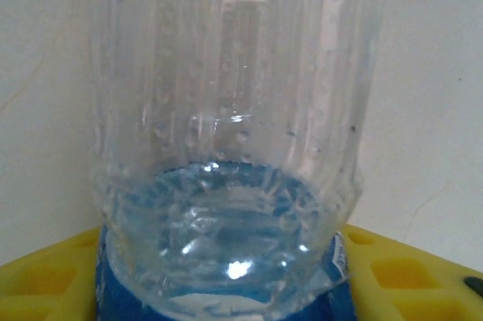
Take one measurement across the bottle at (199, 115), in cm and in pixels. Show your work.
Actual size ≈ 9.2 cm
Edges: (95, 115), (364, 115)
Size in the image = 364 - 95 = 269 px
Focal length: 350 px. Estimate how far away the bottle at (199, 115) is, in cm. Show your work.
Distance from the camera = focal length × actual size / size in the image = 350 × 9.2 / 269 = 12.0 cm
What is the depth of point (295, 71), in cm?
11.7
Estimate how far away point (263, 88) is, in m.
0.115
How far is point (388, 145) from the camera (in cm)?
12.7
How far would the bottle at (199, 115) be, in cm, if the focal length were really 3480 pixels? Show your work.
Distance from the camera = focal length × actual size / size in the image = 3480 × 9.2 / 269 = 119.0 cm
